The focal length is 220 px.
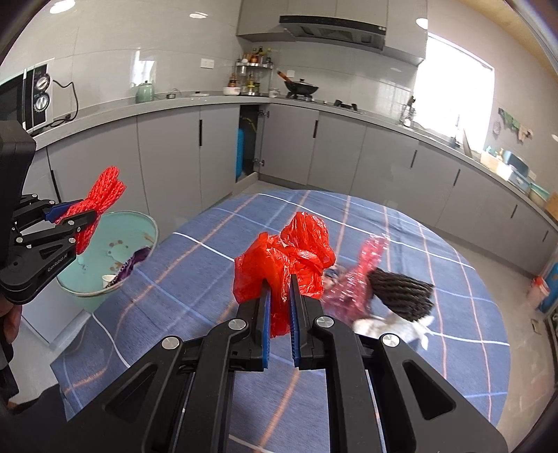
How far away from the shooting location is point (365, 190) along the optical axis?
1.69m

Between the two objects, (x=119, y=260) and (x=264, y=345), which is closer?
(x=264, y=345)

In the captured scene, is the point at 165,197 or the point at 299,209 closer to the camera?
the point at 299,209

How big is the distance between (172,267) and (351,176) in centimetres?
169.1

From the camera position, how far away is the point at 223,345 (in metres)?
0.06

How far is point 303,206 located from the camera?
41.8cm

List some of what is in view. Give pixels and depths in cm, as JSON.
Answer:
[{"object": "pink wrapper", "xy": [352, 289], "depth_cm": 21.2}]

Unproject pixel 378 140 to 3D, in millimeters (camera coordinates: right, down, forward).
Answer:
(791, -677, 1434)

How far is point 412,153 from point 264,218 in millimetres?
1572

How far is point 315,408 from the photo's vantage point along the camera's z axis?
0.14 metres

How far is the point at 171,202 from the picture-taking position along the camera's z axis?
1027 mm

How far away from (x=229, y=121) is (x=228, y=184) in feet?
1.54

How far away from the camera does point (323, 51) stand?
5.260 feet

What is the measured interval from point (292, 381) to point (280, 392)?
0.02m

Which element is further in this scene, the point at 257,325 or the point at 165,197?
the point at 165,197

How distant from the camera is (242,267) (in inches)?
5.10

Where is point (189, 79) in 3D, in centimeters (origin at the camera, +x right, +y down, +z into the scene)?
(-71.0, -122.1, 135.0)

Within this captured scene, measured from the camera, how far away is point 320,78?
1774mm
